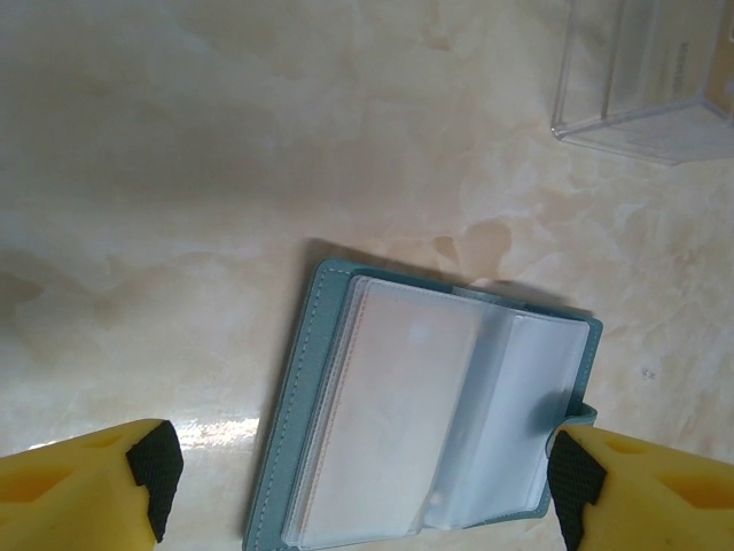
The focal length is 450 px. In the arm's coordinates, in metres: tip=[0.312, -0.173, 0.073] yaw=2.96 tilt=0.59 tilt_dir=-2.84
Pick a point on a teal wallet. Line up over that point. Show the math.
Teal wallet: pixel (429, 390)
Where the gripper would land: (267, 354)
Error right in the image ≈ 0.058 m
Error up in the image ≈ -0.021 m
Image right, in the arm's axes = (cos(yaw), sin(yaw)) = (cos(2.96), sin(2.96)) = (-0.984, 0.181)
Image up, in the arm's axes = (-sin(yaw), cos(yaw)) = (-0.181, -0.984)
Move = error right × image right + error up × image up = 0.058 × (-0.984, 0.181) + (-0.021) × (-0.181, -0.984) = (-0.053, 0.031) m
Goal = tip + move = (0.312, -0.173) + (-0.053, 0.031) = (0.259, -0.142) m
Length of the move = √((-0.053)² + 0.031²) = 0.061 m
Lined up before the move (within 0.02 m)? 0.061 ≥ 0.02, so no
